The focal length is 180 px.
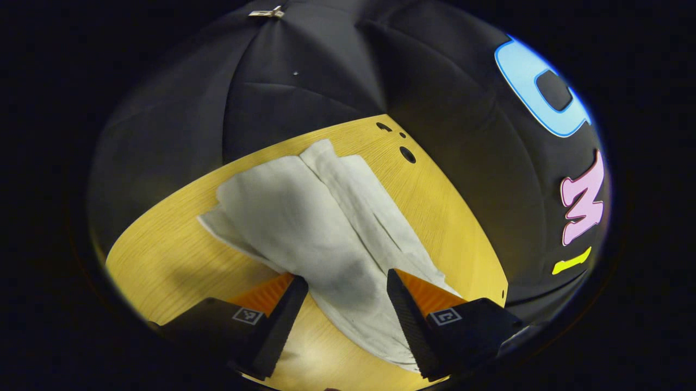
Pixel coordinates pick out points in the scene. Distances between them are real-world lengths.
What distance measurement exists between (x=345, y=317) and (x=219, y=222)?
0.149 m

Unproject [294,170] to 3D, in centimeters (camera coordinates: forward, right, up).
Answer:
(17.9, -5.8, 3.4)

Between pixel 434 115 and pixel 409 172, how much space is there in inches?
9.02

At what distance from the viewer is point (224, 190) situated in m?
0.124

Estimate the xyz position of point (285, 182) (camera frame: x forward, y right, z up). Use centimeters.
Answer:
(16.5, -6.3, 1.8)

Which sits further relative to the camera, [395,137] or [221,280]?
[395,137]

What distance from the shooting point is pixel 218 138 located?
0.373 m

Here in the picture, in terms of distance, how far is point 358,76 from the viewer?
1.287 feet

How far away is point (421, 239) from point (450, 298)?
192 mm

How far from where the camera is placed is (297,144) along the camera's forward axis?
0.684 ft

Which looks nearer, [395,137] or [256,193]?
[256,193]

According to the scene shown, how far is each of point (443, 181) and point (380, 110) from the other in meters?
0.330

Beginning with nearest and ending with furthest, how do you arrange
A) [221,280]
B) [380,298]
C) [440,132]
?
[221,280]
[380,298]
[440,132]

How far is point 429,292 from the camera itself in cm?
9.1

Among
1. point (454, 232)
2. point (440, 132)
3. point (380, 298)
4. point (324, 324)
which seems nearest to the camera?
point (324, 324)

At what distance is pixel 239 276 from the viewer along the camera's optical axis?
0.104m

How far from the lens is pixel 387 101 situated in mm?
466

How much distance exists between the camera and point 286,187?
16.4 cm

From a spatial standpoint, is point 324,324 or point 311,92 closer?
point 324,324

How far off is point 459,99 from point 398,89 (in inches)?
7.26

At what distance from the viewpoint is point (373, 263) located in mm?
177

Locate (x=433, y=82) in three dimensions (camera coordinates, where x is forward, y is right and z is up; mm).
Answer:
(315, 221, 340)

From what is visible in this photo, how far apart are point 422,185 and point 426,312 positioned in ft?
1.108
